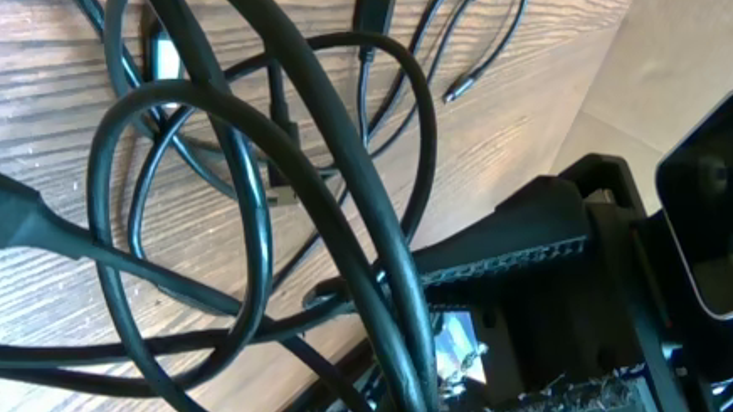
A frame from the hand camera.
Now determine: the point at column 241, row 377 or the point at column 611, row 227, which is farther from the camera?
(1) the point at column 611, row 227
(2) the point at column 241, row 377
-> 2
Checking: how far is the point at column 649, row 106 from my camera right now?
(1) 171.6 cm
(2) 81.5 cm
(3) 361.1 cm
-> 2
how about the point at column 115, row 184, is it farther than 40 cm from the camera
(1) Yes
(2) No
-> 2
